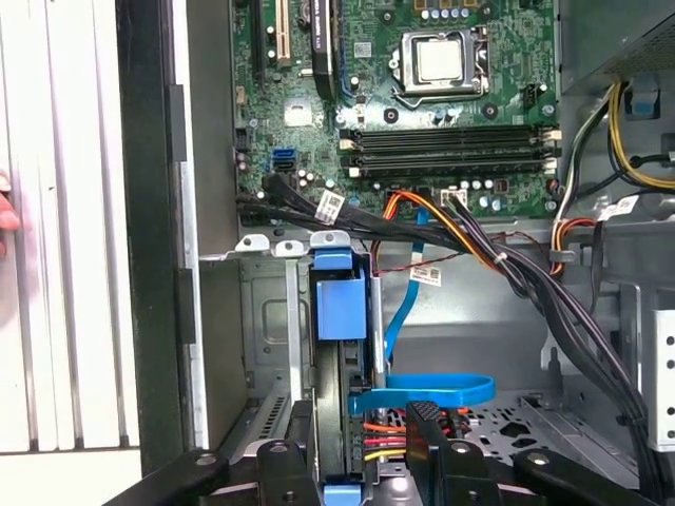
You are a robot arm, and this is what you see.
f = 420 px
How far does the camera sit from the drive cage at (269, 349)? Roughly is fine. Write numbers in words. Thirteen inches
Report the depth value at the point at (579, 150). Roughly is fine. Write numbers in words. Twelve inches
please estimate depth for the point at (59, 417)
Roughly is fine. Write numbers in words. Fourteen inches
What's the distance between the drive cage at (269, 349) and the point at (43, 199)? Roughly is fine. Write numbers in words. Nine inches
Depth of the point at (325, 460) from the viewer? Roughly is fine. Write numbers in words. Eight inches
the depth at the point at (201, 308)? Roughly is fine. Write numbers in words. Seven inches
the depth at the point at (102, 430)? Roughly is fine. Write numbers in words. Fourteen inches
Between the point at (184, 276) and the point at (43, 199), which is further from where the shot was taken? The point at (43, 199)
